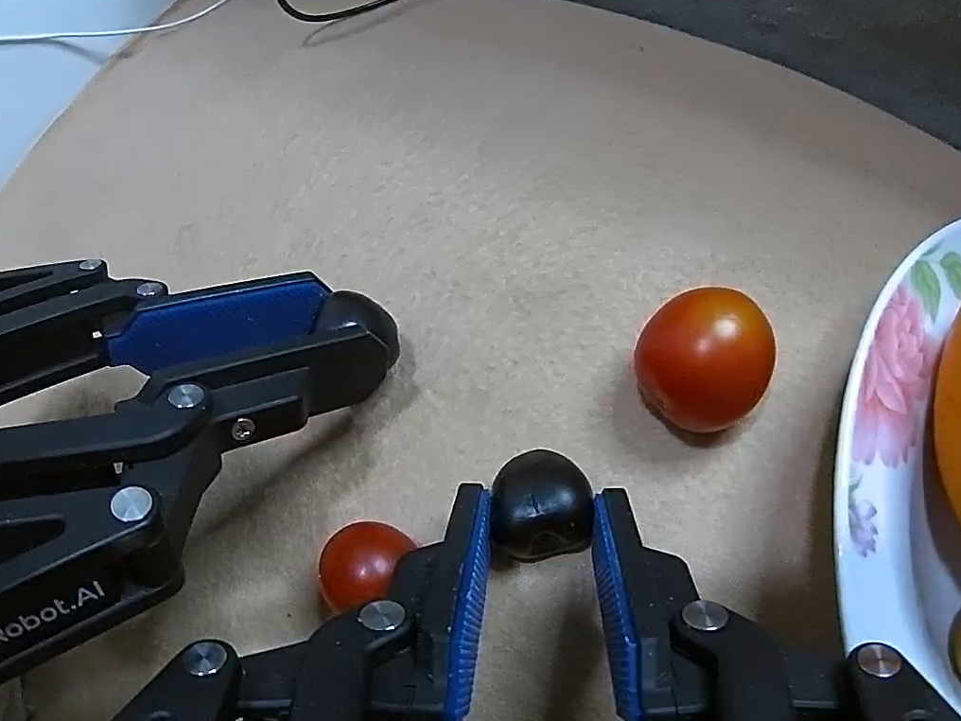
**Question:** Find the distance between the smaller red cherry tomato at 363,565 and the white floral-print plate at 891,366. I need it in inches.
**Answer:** ~4.7 inches

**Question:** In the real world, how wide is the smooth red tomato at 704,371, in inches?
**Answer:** ~1.3 inches

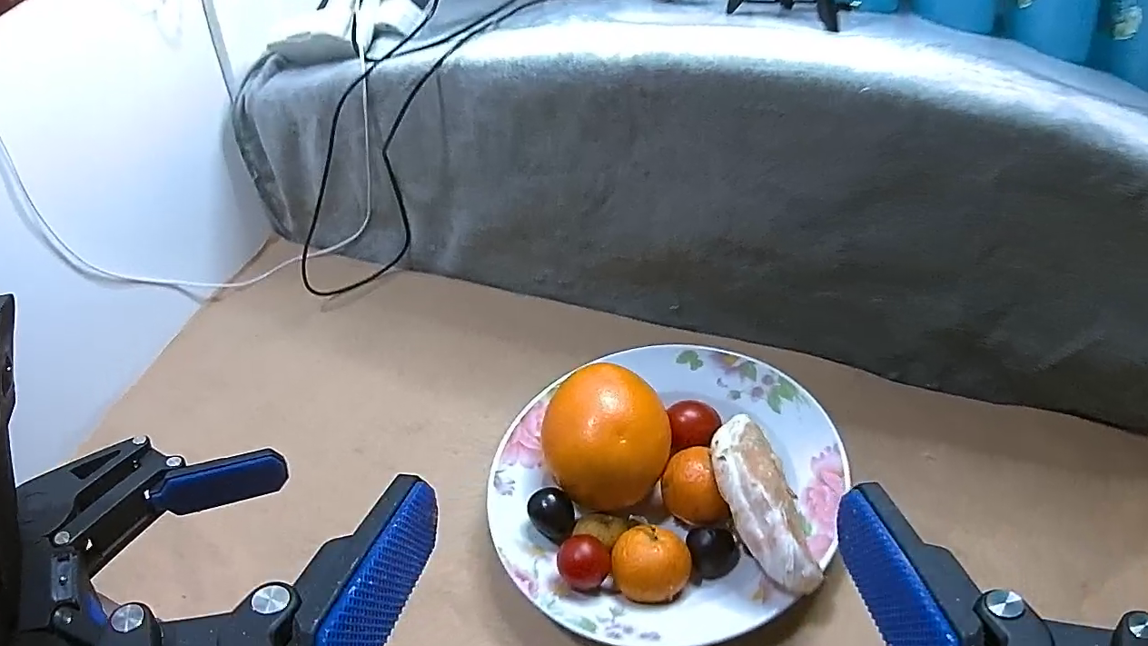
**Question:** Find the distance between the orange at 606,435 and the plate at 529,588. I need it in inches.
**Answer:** ~3.1 inches

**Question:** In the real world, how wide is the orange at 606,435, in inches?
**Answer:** ~2.7 inches

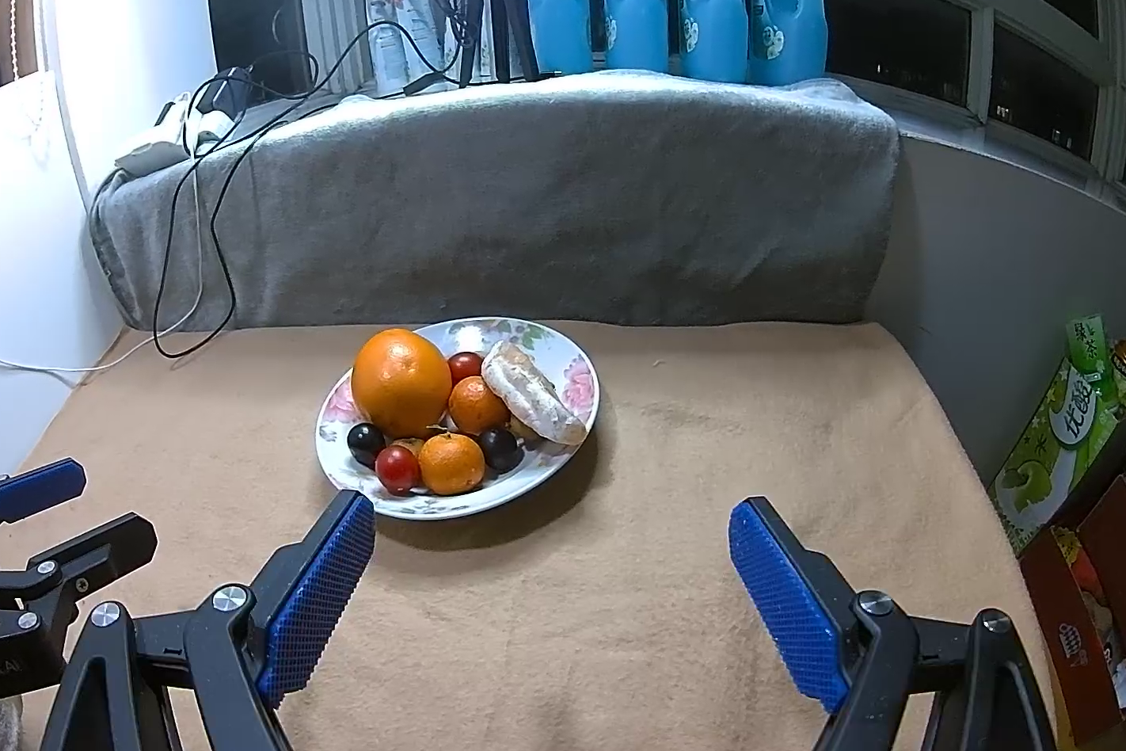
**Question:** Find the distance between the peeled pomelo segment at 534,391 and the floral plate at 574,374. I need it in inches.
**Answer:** ~2.5 inches

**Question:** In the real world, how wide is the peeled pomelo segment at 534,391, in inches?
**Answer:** ~1.0 inches

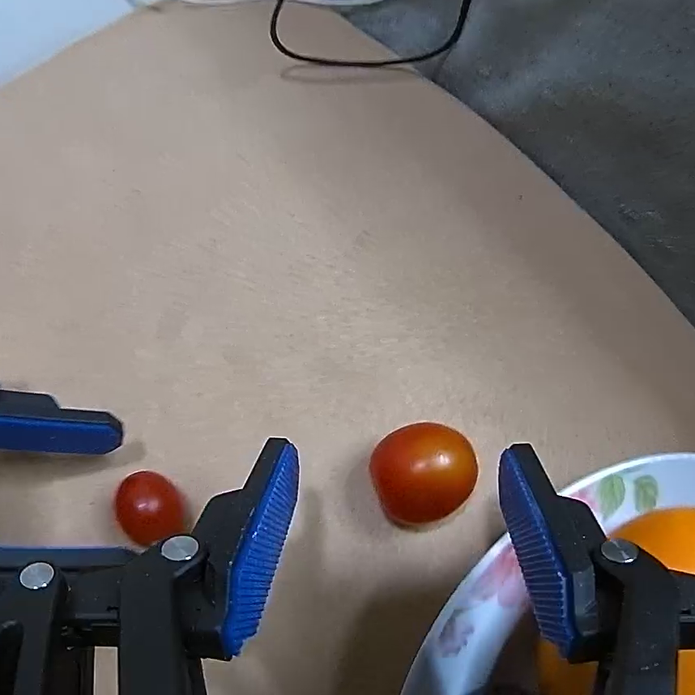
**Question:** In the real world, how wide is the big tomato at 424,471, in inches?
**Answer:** ~1.3 inches

